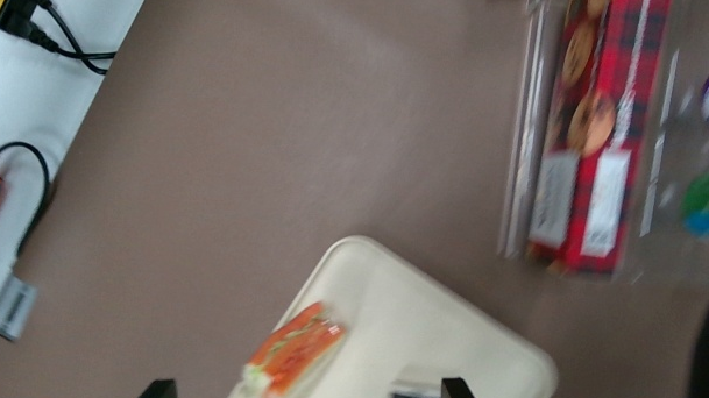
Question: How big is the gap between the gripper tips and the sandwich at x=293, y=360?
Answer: 25.3 centimetres in a straight line.

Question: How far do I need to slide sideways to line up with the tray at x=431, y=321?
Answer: It comes to 10.0 centimetres to the right.

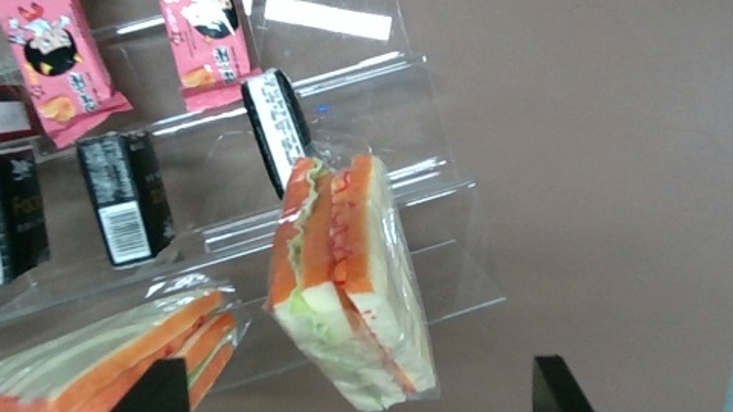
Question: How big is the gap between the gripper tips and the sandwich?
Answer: 8.0 centimetres in a straight line.

